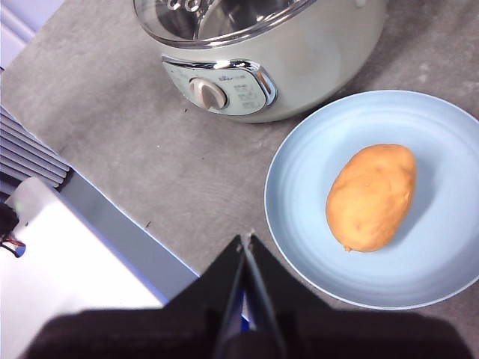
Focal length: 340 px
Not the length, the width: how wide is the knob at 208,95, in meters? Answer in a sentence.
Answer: The real width of the knob at 208,95 is roughly 0.038 meters.
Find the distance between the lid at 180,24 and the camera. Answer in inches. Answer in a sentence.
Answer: The camera is separated from the lid at 180,24 by 14.1 inches.
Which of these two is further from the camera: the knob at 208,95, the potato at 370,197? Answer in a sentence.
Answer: Of the knob at 208,95 and the potato at 370,197, the camera is farther from the knob.
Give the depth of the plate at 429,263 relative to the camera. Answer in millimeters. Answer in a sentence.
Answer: From the viewpoint of this photo, the plate at 429,263 is 273 millimeters away.
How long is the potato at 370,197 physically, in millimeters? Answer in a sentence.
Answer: The span of the potato at 370,197 along its longest direction is 94 millimeters.
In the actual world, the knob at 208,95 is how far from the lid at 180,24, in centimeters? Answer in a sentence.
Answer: The 3D distance between the knob at 208,95 and the lid at 180,24 comes to 9.8 centimeters.
